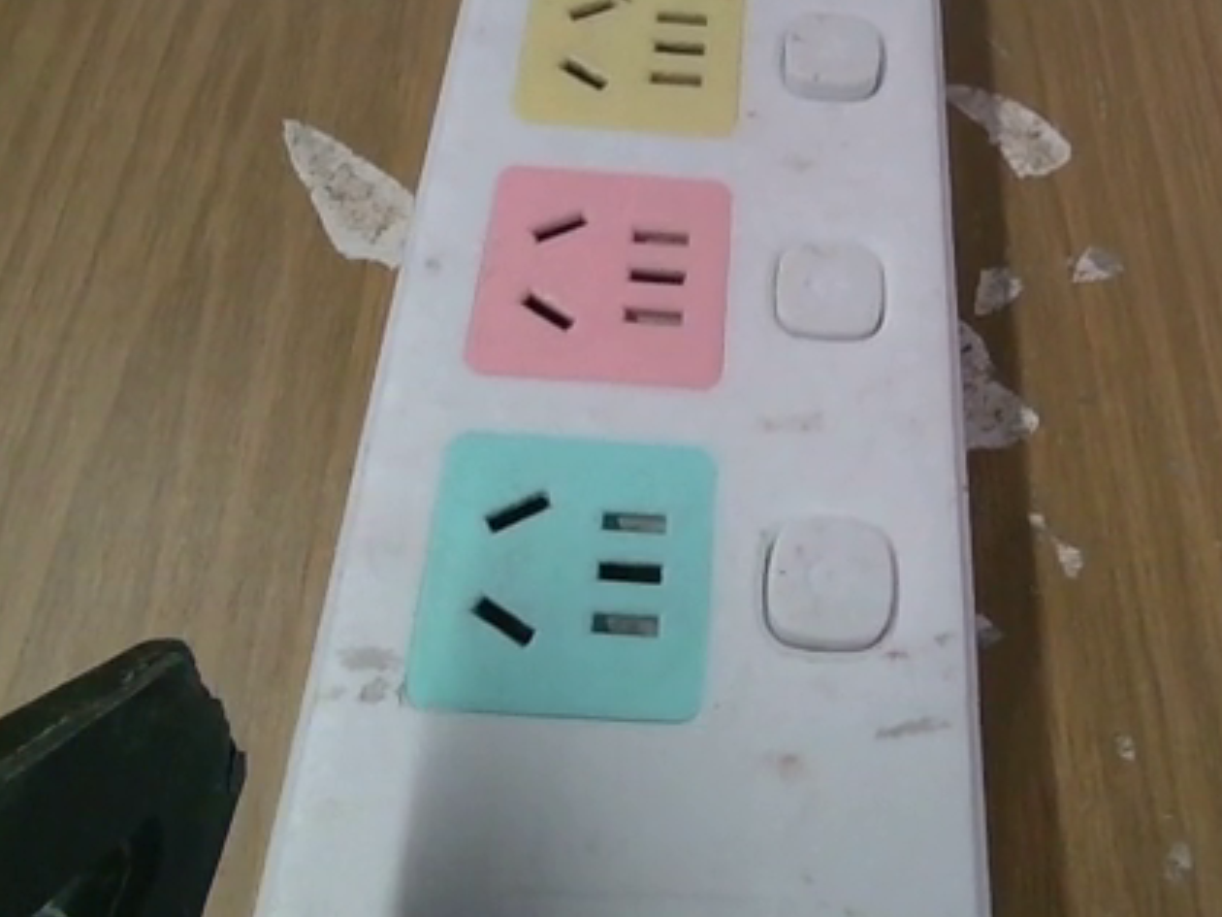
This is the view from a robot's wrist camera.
> Judging by the image, how wide do you think the socket at pixel (x=562, y=604) is in m?
0.033 metres.
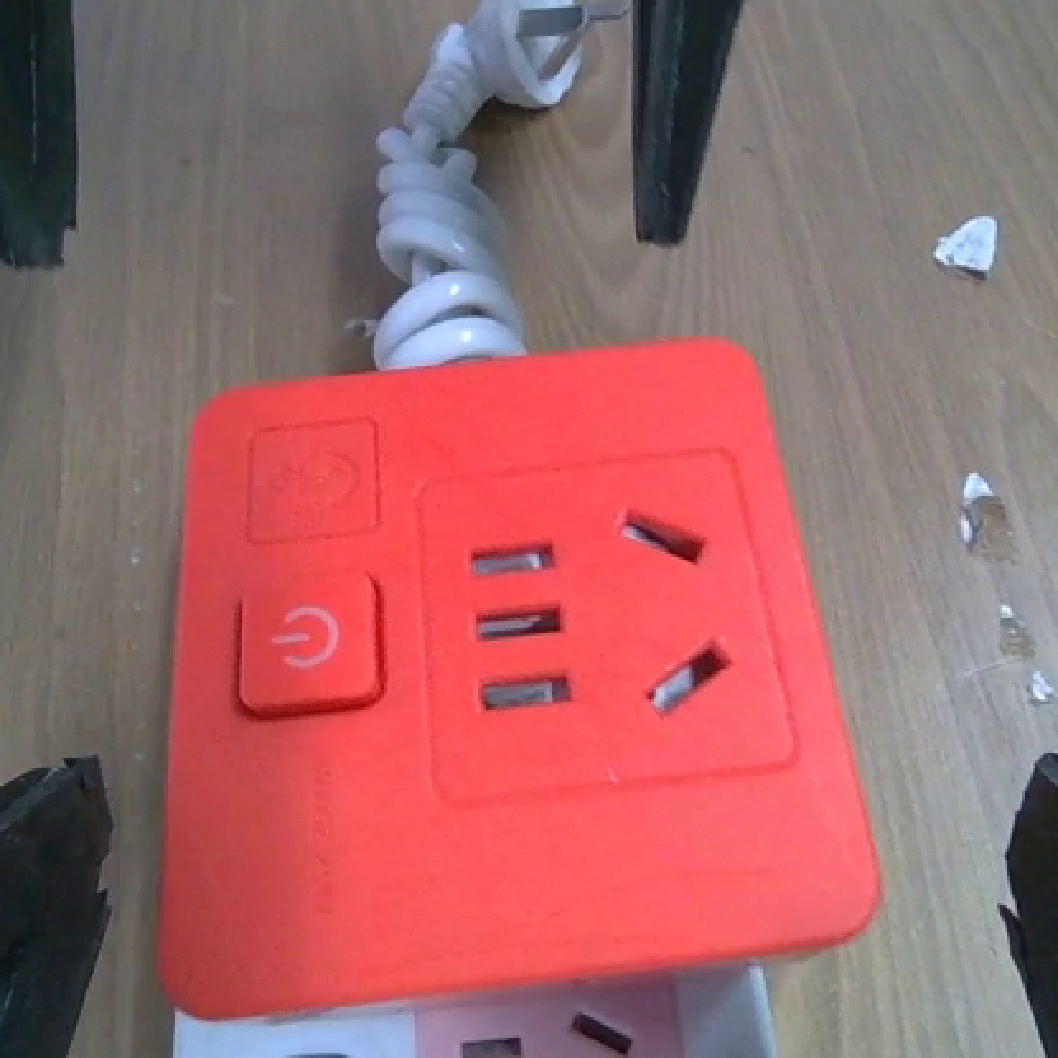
> Judging by the image, how wide do you think the red plug at pixel (x=507, y=718) is in m?
0.058 metres.
